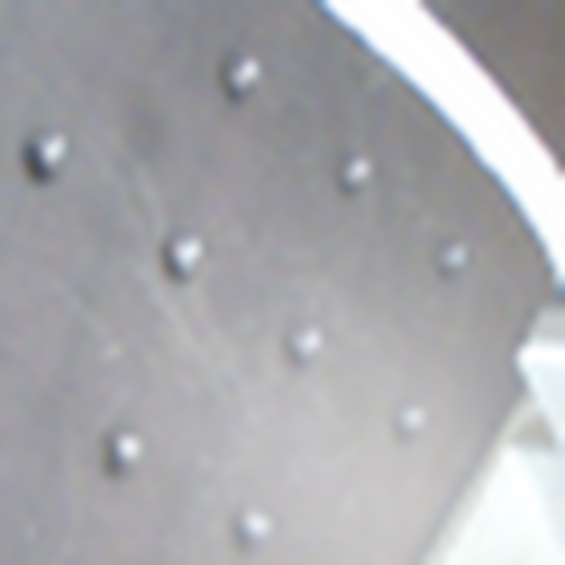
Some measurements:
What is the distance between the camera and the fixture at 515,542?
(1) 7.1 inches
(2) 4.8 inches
1
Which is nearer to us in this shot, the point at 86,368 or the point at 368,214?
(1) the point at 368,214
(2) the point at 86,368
2
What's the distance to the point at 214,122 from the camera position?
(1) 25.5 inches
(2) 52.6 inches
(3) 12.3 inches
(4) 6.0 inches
4
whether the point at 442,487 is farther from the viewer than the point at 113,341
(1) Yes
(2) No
1
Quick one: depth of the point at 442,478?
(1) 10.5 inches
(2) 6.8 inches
2
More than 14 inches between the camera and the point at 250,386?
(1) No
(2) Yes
1
